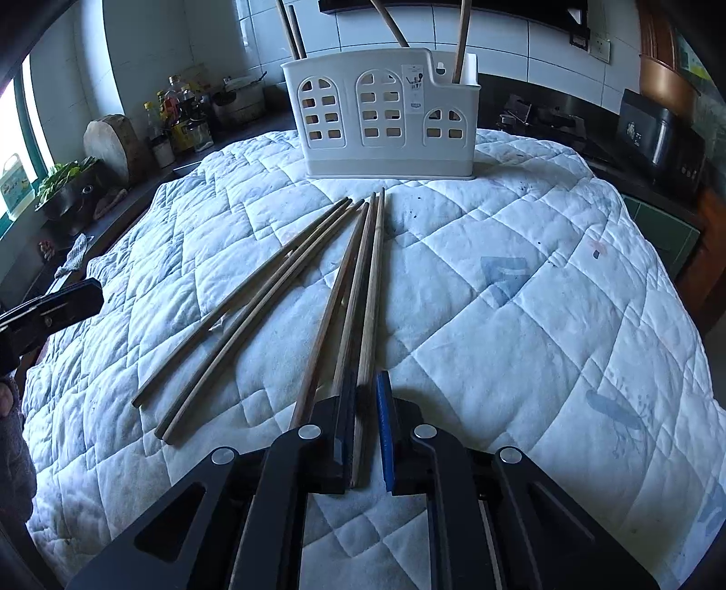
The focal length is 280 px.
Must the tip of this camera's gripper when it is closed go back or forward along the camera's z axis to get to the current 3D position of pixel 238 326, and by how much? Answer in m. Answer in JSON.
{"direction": "forward", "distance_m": 0.032}

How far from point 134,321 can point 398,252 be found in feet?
0.751

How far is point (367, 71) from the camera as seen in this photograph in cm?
18.5

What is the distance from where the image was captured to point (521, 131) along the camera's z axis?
1.578ft

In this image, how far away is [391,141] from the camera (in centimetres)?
24.4

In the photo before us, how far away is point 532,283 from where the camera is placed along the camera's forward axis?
0.164 metres

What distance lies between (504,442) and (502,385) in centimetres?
3.0

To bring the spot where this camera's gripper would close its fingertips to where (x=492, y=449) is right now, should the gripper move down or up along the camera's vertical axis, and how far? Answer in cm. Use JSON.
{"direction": "down", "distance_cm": 2.8}

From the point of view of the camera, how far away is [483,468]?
0.067 meters

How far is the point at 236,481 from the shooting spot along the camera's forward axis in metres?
0.061

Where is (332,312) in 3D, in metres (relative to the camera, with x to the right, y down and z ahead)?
(-0.017, 0.002, 0.162)

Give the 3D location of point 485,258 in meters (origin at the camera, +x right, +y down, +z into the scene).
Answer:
(0.088, -0.036, 0.183)

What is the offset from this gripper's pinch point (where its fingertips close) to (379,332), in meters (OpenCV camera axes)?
(0.008, -0.023, 0.026)

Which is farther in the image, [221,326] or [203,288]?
[203,288]

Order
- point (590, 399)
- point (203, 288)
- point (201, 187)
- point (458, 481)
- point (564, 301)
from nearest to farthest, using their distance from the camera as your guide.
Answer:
point (458, 481) → point (590, 399) → point (564, 301) → point (203, 288) → point (201, 187)

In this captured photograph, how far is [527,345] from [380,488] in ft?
0.354

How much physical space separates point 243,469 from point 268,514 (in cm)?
2.3

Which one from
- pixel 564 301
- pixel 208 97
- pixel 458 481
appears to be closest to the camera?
pixel 458 481

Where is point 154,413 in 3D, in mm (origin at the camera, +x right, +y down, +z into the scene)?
(-129, 65, 129)

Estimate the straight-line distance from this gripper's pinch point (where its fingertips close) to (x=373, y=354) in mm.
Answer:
20

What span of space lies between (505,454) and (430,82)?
0.905 feet

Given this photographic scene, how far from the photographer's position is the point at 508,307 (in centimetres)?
15.5

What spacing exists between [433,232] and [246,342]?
15.6 cm

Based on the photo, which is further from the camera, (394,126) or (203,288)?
(394,126)

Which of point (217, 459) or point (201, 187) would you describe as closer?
point (217, 459)

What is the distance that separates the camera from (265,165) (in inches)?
13.92

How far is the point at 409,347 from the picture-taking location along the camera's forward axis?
146mm
